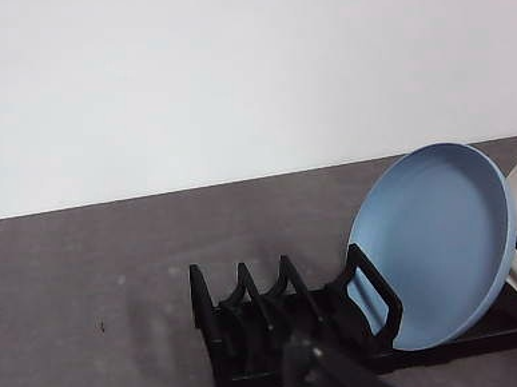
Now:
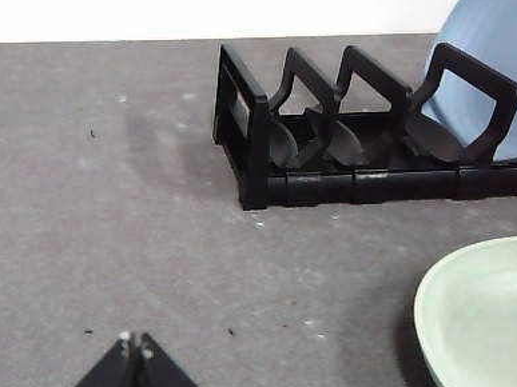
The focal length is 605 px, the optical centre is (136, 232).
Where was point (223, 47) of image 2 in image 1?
[191, 268]
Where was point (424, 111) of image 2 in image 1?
[348, 289]
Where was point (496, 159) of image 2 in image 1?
[394, 347]
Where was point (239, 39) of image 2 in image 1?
[211, 186]
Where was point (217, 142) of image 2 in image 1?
[196, 326]
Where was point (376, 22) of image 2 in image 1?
[322, 156]
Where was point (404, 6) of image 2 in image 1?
[344, 142]
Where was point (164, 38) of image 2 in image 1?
[150, 192]
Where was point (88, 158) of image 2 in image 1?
[102, 357]
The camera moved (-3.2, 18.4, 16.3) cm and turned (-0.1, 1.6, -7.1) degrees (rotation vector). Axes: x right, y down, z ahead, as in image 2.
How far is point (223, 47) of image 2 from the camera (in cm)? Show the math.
Same point in image 1: (191, 268)
Lens distortion: small
Without the rotation = (191, 268) rotated by (0.1, -1.6, 7.1) degrees = (169, 272)
Shift in y = 272 − 47 = 225 px
Pixels from centre = 272 − 232 = 40 px
Depth = (focal length × move down − pixels from centre × move ahead) / shift = (605 × 18.4 − 40 × 16.3) / 225 = (11132 − 652) / 225 = 10480 / 225 = 46.6 cm
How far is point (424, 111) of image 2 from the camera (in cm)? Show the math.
Same point in image 1: (348, 289)
Lens distortion: small
Without the rotation = (348, 289) rotated by (0.1, -1.6, 7.1) degrees = (321, 312)
Shift in y = 312 − 111 = 201 px
Pixels from centre = 312 − 232 = 80 px
Depth = (focal length × move down − pixels from centre × move ahead) / shift = (605 × 18.4 − 80 × 16.3) / 201 = (11132 − 1304) / 201 = 9828 / 201 = 48.9 cm
